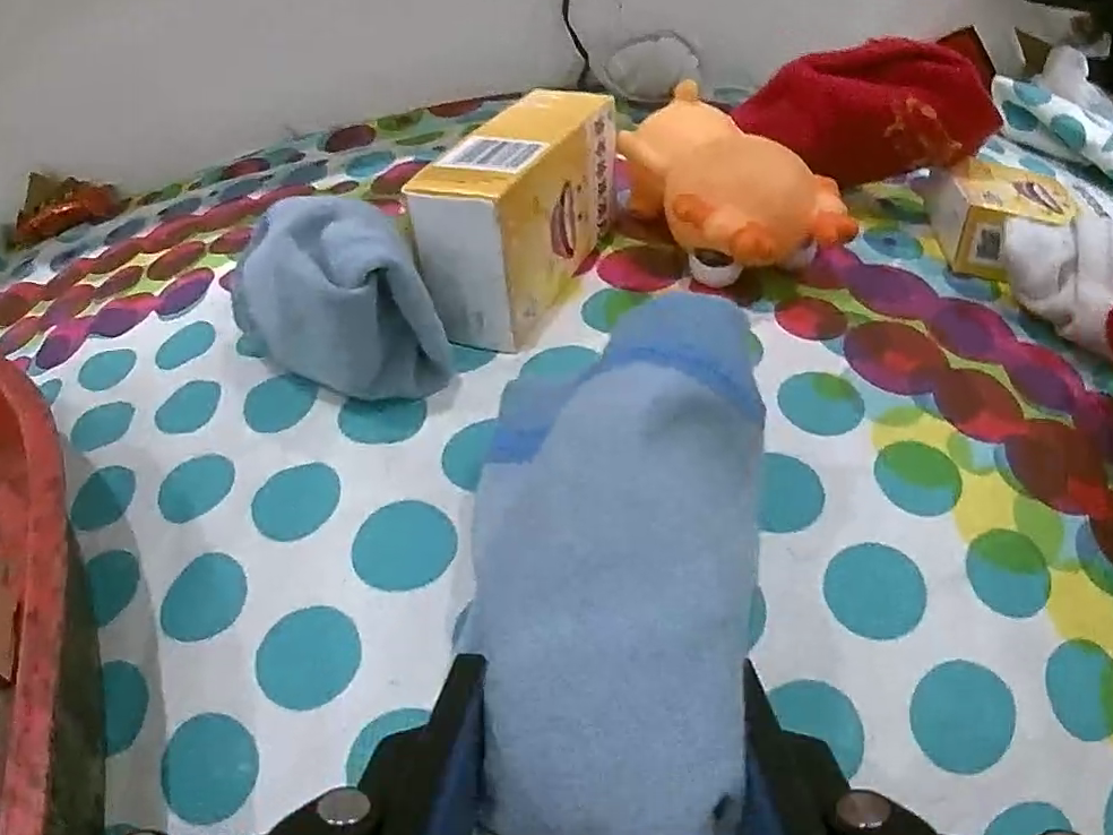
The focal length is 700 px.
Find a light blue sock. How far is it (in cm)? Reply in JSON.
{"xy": [615, 569], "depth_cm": 9.8}
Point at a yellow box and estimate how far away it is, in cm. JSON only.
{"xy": [515, 206], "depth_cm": 16.7}
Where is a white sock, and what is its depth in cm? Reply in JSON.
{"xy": [1083, 269], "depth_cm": 17.8}
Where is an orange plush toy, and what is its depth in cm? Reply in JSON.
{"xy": [738, 192], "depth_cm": 18.7}
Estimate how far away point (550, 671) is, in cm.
9.4
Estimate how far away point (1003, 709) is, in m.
0.122
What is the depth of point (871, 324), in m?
0.203
